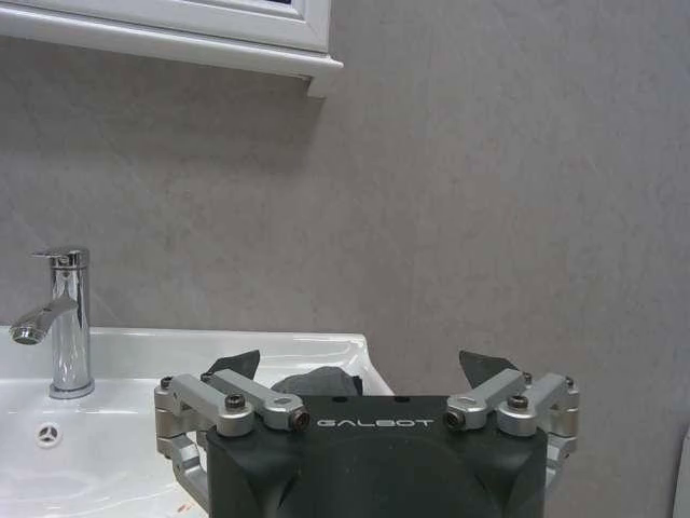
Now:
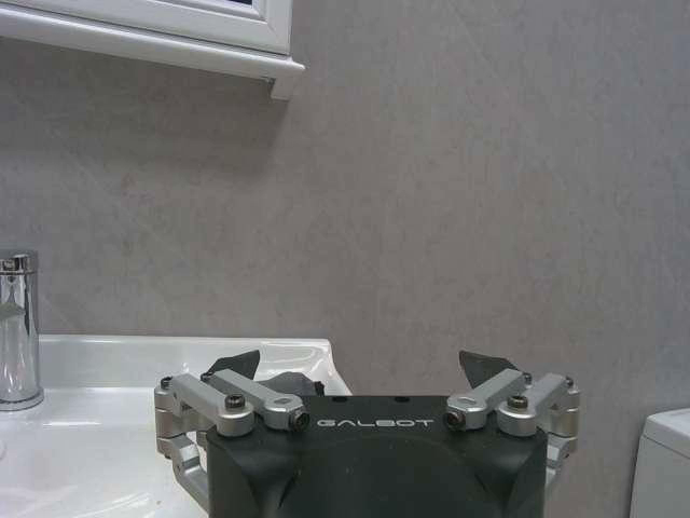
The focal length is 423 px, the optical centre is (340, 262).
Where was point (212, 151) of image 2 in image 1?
[251, 149]
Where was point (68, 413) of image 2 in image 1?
[117, 403]
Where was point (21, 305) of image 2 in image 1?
[74, 299]
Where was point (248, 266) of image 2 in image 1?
[285, 261]
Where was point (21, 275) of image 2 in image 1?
[74, 271]
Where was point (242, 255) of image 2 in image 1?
[279, 251]
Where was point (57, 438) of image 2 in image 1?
[109, 426]
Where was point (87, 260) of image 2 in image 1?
[132, 256]
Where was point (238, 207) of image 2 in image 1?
[276, 204]
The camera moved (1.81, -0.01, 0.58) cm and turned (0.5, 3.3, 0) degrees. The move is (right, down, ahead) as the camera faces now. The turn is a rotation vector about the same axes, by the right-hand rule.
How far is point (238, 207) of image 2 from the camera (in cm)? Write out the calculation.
Same point in image 1: (276, 204)
Lens distortion: small
With the camera's turn undone = (276, 204) rotated by (-0.5, -3.3, 0) degrees = (251, 207)
Parallax in x = 251 - 238 = 13 px
Pixels from centre = 251 - 340 = -89 px
Depth = (focal length * move right - pixels from centre * move ahead) / parallax = (423 * 1.81 - (-89) * 0.58) / 13 = (765.63 - (-51.62)) / 13 = 817.25 / 13 = 62.9 cm
